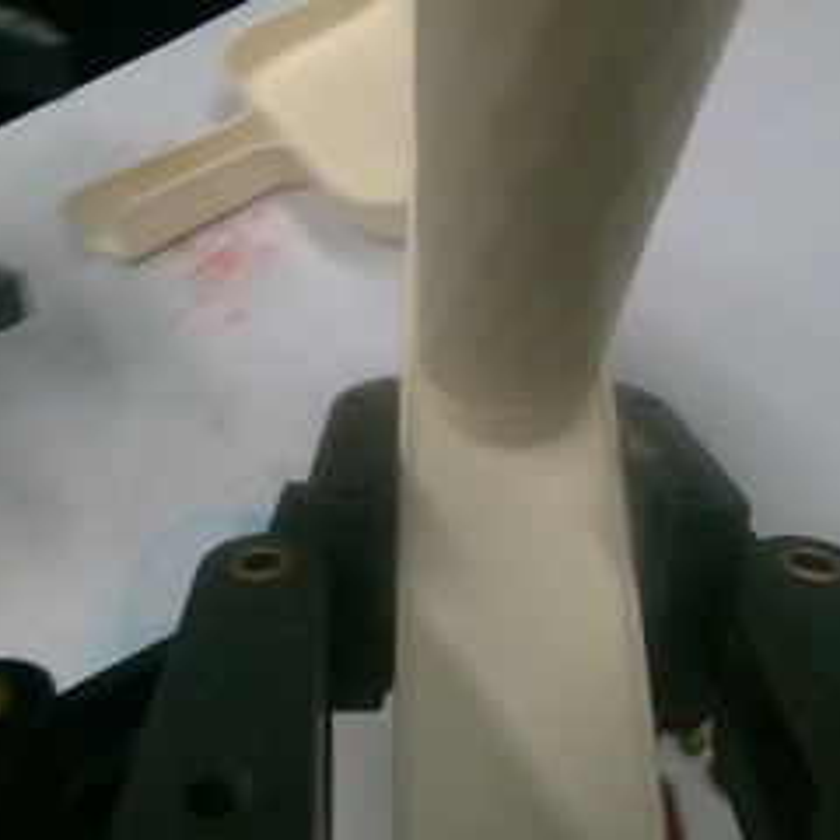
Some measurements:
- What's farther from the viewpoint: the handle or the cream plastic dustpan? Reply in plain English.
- The cream plastic dustpan, I'd say.
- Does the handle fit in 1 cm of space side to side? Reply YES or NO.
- NO.
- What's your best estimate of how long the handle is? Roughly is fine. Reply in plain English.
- I'd say 8 cm.
